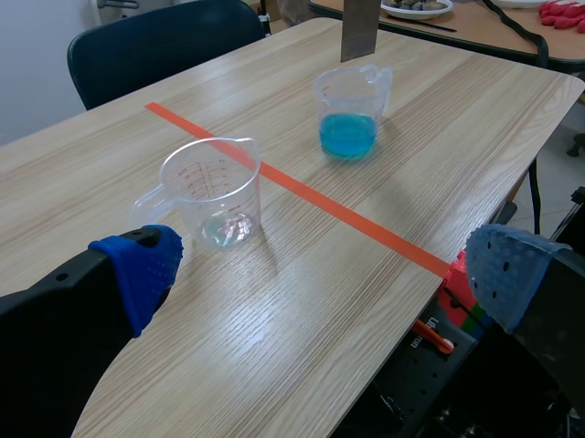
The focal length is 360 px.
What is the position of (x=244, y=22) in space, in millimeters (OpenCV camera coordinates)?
(-115, -466, 811)

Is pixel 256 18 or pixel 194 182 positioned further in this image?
pixel 256 18

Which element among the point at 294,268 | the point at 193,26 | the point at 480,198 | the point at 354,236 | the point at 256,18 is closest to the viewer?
the point at 294,268

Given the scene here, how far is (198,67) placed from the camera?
2.335 ft

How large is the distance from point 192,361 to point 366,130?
0.327 meters

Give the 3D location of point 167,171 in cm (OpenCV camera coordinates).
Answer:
(-12.2, -5.3, 34.4)

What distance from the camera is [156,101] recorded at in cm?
61.6

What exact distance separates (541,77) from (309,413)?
678 mm

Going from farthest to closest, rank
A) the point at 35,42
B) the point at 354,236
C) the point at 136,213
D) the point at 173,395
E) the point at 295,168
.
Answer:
the point at 35,42, the point at 295,168, the point at 354,236, the point at 136,213, the point at 173,395

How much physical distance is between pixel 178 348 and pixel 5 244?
10.08 inches

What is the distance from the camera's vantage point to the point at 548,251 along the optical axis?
7.8cm

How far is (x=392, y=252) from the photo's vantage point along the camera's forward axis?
36.2cm

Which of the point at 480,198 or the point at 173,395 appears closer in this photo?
the point at 173,395

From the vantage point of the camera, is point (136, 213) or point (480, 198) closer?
point (136, 213)

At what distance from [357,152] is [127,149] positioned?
328mm

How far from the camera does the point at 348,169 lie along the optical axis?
45.9cm

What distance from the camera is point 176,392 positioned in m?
0.278

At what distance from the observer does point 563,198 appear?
154.0 cm

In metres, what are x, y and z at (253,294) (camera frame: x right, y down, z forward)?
(-0.039, 0.064, 0.337)

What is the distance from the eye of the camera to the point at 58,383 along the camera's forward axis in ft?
0.233

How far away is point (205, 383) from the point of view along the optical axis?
28.2cm

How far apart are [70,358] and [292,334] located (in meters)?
0.247

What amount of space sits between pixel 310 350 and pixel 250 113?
0.405 meters
